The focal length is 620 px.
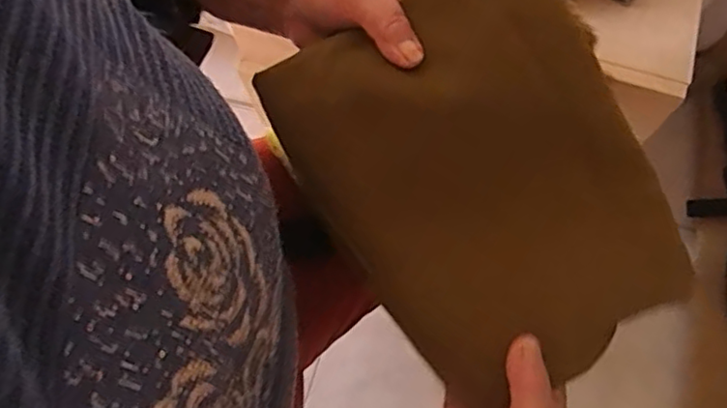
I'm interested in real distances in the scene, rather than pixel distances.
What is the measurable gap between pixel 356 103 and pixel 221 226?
0.126 metres

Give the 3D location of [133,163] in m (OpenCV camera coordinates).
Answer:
(-0.088, -0.016, 0.244)

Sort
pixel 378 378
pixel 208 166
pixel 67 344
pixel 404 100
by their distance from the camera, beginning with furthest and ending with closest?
pixel 378 378, pixel 404 100, pixel 208 166, pixel 67 344

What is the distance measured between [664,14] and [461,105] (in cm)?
34.2

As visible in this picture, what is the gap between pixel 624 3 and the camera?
569 mm

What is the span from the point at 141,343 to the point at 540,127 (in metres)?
0.232

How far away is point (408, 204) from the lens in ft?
1.251

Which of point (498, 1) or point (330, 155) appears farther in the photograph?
point (330, 155)

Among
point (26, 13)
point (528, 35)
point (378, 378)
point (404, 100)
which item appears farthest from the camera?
point (378, 378)

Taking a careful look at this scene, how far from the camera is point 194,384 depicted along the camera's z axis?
0.241 meters

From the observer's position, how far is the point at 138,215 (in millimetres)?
239

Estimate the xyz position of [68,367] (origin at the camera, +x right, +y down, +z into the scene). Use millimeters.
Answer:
(-90, 50, 200)

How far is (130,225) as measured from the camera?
23.6 centimetres

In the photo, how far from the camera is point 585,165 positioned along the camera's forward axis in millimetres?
349

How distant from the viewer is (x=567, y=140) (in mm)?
344

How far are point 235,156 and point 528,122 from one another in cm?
16.3

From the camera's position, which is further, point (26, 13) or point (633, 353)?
point (633, 353)

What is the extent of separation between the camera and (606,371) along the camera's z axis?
2.864 feet

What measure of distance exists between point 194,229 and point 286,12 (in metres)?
0.180

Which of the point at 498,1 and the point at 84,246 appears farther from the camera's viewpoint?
the point at 498,1

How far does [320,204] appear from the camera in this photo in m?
0.395

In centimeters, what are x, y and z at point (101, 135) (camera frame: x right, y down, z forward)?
(-9.7, -2.6, 23.5)
